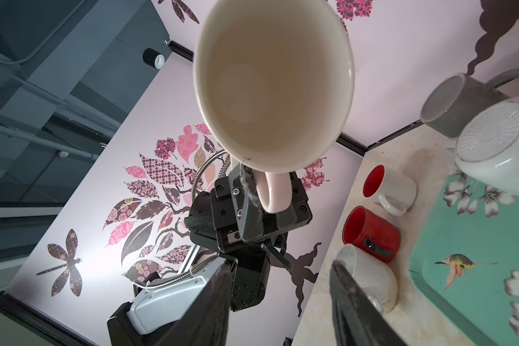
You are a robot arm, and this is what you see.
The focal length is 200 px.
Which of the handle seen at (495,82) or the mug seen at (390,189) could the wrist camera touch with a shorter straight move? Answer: the handle
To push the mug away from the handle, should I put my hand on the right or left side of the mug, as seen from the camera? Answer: right
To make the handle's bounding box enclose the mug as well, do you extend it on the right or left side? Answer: left
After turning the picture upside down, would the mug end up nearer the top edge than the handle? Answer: yes
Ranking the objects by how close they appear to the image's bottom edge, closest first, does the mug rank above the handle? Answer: yes
